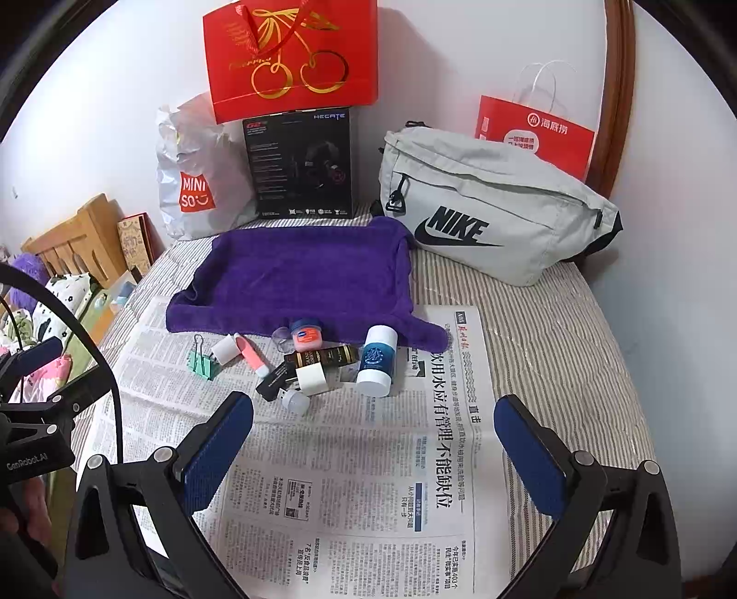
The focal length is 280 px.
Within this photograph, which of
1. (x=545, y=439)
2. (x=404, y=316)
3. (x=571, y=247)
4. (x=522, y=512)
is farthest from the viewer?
(x=571, y=247)

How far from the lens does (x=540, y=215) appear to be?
342 millimetres

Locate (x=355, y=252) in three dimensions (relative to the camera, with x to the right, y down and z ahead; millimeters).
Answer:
(-32, -102, 468)

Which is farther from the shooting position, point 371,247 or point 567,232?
point 371,247

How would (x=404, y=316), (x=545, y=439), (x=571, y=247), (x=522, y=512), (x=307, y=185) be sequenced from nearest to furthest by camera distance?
1. (x=545, y=439)
2. (x=522, y=512)
3. (x=404, y=316)
4. (x=571, y=247)
5. (x=307, y=185)

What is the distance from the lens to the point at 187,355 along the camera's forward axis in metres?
0.329

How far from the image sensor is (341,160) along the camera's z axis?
470 millimetres

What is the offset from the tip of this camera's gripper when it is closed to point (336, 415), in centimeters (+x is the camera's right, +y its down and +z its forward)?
(-4.1, 7.0, 15.0)

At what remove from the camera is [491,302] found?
15.68 inches

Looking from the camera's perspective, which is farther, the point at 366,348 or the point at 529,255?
the point at 529,255

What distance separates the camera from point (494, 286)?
42.5 cm

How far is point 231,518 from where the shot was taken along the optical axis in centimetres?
19.3

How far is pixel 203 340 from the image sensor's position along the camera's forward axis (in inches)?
13.69

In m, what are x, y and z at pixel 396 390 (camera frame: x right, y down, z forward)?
(0.024, 0.085, 0.303)

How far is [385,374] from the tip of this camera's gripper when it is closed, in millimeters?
157

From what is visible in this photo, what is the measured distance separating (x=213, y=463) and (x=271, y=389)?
23.2 centimetres

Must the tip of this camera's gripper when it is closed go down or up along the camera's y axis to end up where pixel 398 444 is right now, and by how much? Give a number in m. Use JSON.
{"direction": "down", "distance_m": 0.092}

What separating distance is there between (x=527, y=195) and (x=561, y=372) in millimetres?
253

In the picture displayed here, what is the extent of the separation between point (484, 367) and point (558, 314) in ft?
0.605

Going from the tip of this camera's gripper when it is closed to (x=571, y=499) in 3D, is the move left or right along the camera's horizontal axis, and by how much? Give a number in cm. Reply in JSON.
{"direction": "right", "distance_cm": 4.9}

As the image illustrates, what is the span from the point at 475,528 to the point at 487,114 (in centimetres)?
59.8

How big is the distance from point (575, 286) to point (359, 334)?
1.347ft

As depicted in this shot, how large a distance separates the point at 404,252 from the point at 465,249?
3.87 inches

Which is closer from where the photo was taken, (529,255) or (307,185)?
(529,255)

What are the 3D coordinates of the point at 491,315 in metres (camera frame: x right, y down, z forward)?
(0.167, 0.003, 0.381)

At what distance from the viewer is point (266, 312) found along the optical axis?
1.091 ft

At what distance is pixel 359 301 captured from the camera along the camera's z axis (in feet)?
1.281
